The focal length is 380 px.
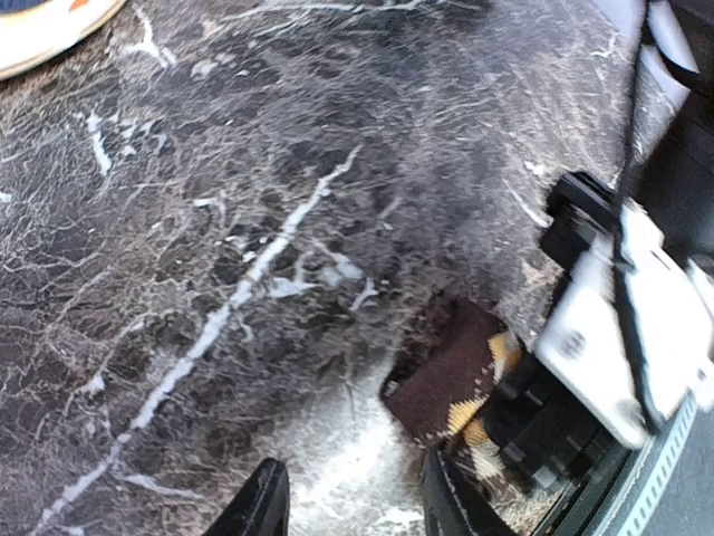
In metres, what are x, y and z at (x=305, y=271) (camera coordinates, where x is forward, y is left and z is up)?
(0.173, 0.019, -0.001)

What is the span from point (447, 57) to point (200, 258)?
0.22m

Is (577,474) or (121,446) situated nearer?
(577,474)

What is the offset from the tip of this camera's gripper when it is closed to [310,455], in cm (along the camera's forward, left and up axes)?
(6.1, 1.8, -2.7)

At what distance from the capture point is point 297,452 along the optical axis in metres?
0.15

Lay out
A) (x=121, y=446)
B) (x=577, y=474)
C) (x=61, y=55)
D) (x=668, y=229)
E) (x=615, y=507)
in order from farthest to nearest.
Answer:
(x=615, y=507)
(x=61, y=55)
(x=121, y=446)
(x=668, y=229)
(x=577, y=474)

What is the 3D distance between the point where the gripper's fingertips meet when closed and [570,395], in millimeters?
58

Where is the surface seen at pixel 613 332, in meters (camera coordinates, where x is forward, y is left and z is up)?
(0.068, -0.057, -0.014)

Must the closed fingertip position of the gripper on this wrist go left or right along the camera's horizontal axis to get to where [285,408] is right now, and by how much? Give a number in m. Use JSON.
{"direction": "left", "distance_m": 0.029}

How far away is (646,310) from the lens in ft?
0.23

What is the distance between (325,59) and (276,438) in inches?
8.12

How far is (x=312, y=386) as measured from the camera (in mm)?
161

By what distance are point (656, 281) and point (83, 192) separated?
218mm

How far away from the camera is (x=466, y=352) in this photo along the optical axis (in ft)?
0.54

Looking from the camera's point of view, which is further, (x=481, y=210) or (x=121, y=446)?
(x=481, y=210)

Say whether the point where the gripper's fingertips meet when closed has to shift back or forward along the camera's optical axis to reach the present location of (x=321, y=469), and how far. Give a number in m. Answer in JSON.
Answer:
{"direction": "forward", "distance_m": 0.060}

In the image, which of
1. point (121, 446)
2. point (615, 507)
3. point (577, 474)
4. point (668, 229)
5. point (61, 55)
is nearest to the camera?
point (577, 474)

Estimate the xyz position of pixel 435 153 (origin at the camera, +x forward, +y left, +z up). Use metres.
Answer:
(0.213, -0.052, 0.067)

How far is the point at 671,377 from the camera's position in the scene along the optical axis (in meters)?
0.06

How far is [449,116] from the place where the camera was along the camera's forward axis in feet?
0.74

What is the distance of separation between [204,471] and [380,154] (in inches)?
7.00

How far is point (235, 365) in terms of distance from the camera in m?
0.15

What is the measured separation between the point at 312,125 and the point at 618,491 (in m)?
0.32

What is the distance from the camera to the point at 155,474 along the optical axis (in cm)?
13.1

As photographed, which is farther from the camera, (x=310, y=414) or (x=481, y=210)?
(x=481, y=210)

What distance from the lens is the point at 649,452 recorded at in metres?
0.21

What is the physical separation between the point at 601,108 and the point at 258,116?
33.4 cm
